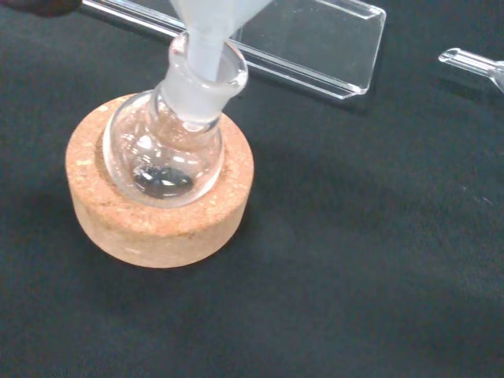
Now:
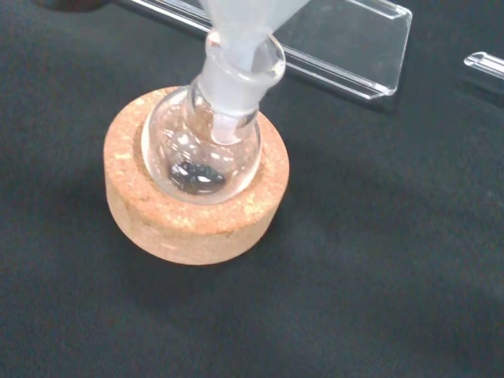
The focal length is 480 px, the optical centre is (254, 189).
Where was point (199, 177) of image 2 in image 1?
[163, 181]
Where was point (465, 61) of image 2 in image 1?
[440, 58]
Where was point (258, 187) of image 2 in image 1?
[221, 189]
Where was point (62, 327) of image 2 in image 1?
[26, 333]
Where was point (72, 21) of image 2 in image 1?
[43, 33]
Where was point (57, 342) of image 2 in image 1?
[22, 349]
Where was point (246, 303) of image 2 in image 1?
[214, 305]
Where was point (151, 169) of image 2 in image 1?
[113, 174]
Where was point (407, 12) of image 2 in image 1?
[381, 12]
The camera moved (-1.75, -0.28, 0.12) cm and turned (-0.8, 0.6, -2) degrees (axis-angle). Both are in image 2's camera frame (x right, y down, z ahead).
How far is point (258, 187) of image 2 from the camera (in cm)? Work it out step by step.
In image 1: (221, 189)
Lens distortion: small
Without the rotation = (221, 189) rotated by (0.8, -0.6, 2) degrees = (216, 181)
Parallax in x = 216 - 258 = -42 px
Pixels from centre = 216 - 254 = -38 px
Depth = (focal length × move right - pixels from centre × move ahead) / parallax = (480 × (-1.75) - (-38) × 0.12) / (-42) = (-840 - (-4.56)) / (-42) = -835.44 / (-42) = 19.9 cm
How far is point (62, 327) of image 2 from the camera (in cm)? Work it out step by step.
In image 1: (26, 333)
Lens distortion: small
Without the rotation = (26, 333) rotated by (0.8, -0.6, 2) degrees = (16, 318)
Parallax in x = 16 - 62 = -46 px
Pixels from centre = 16 - 254 = -238 px
Depth = (focal length × move right - pixels from centre × move ahead) / parallax = (480 × (-1.75) - (-238) × 0.12) / (-46) = (-840 - (-28.56)) / (-46) = -811.44 / (-46) = 17.6 cm
